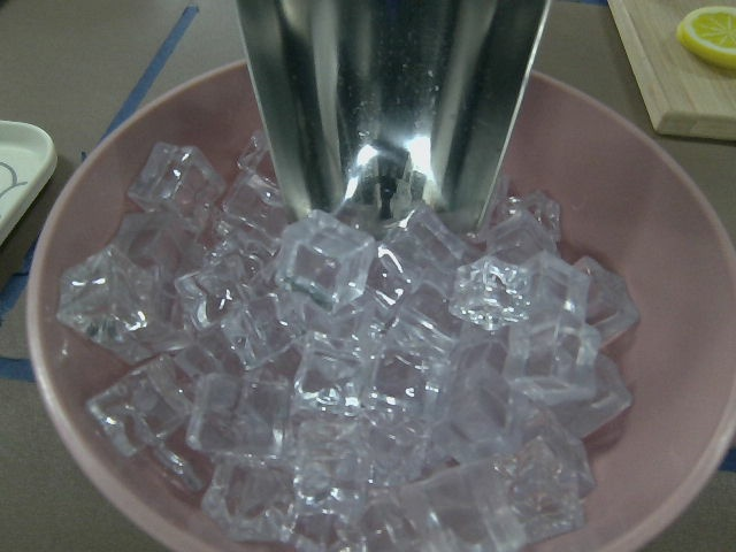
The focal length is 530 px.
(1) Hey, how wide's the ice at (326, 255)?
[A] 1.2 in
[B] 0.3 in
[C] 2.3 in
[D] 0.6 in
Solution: A
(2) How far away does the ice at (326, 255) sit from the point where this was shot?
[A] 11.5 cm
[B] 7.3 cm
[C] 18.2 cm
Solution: C
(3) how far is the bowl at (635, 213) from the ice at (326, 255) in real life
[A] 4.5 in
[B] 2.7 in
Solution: A
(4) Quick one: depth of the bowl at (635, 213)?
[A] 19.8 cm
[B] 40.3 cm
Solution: A
